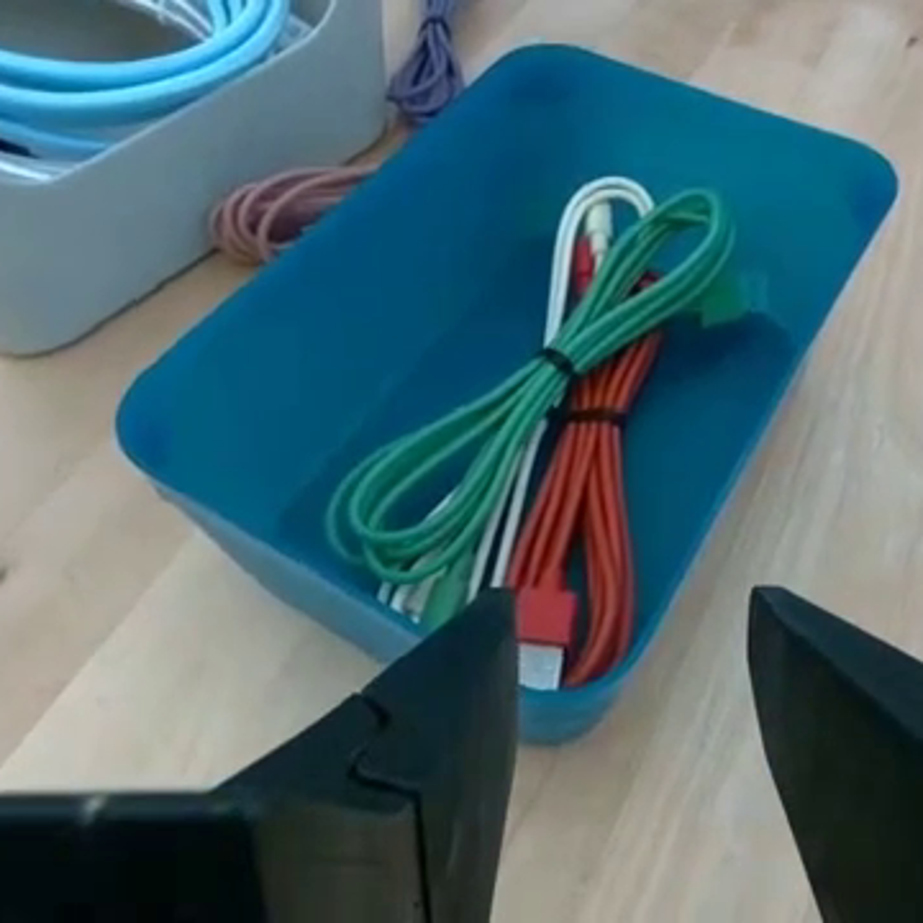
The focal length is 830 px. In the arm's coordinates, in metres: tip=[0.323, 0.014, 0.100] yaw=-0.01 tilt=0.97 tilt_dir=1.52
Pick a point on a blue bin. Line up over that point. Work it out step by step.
Blue bin: at (803, 193)
Where the gripper would land: (574, 814)
Gap right in the picture ~ 0.069 m
Gap up in the picture ~ 0.169 m
Picture right, in the arm's axes = (cos(yaw), sin(yaw)) = (cos(-0.01), sin(-0.01)) = (1.000, -0.010)
Picture up, in the arm's axes = (-sin(yaw), cos(yaw)) = (0.010, 1.000)
Move = gap right * picture right + gap up * picture up = 0.069 * (1.000, -0.010) + 0.169 * (0.010, 1.000) = (0.071, 0.168) m
Goal = tip + move = (0.323, 0.014) + (0.071, 0.168) = (0.394, 0.182) m
Length of the move = sqrt(0.071**2 + 0.168**2) = 0.182 m
Lined up before the move (within 0.02 m)? 0.182 >= 0.02, so no
